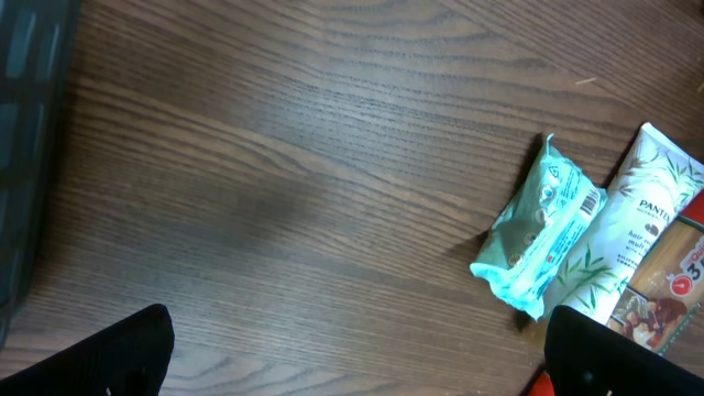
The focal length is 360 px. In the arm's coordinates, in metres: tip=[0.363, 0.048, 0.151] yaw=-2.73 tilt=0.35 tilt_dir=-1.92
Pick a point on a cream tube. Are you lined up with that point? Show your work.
Cream tube: at (656, 185)
Where the gripper would land: (296, 200)
Error right in the image ~ 0.285 m
Error up in the image ~ 0.006 m
Image right, in the arm's axes = (cos(yaw), sin(yaw)) = (cos(-2.73), sin(-2.73)) = (-0.916, -0.400)
Image up, in the arm's axes = (-sin(yaw), cos(yaw)) = (0.400, -0.916)
Move = error right * image right + error up * image up = 0.285 * (-0.916, -0.400) + 0.006 * (0.400, -0.916) = (-0.259, -0.119) m
Target = tip + move = (0.363, 0.048) + (-0.259, -0.119) = (0.104, -0.071) m
Length of the move = sqrt((-0.259)**2 + (-0.119)**2) = 0.285 m
Lined up (within 0.02 m)? 0.285 >= 0.02, so no
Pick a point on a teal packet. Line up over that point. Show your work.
Teal packet: at (551, 210)
Where the gripper would land: (296, 200)
Error right in the image ~ 0.181 m
Error up in the image ~ -0.008 m
Image right, in the arm's axes = (cos(yaw), sin(yaw)) = (cos(-2.73), sin(-2.73)) = (-0.916, -0.400)
Image up, in the arm's axes = (-sin(yaw), cos(yaw)) = (0.400, -0.916)
Move = error right * image right + error up * image up = 0.181 * (-0.916, -0.400) + (-0.008) * (0.400, -0.916) = (-0.169, -0.065) m
Target = tip + move = (0.363, 0.048) + (-0.169, -0.065) = (0.194, -0.017) m
Length of the move = sqrt((-0.169)**2 + (-0.065)**2) = 0.181 m
Lined up before moving (within 0.02 m)? 0.181 >= 0.02, so no
